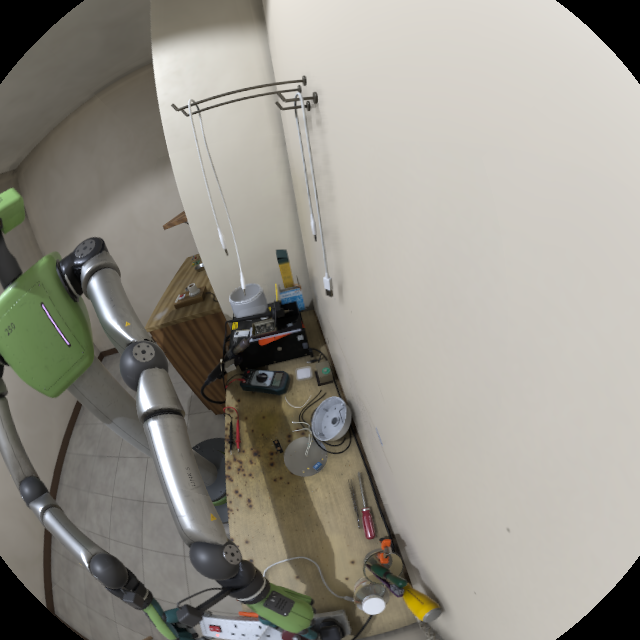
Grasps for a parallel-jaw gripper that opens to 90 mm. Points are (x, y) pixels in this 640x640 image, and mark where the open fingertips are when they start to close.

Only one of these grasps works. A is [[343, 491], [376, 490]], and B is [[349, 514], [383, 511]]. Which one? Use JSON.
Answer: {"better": "B", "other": "off_balance"}

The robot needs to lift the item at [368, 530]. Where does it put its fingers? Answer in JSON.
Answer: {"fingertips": [[355, 514], [376, 510]]}

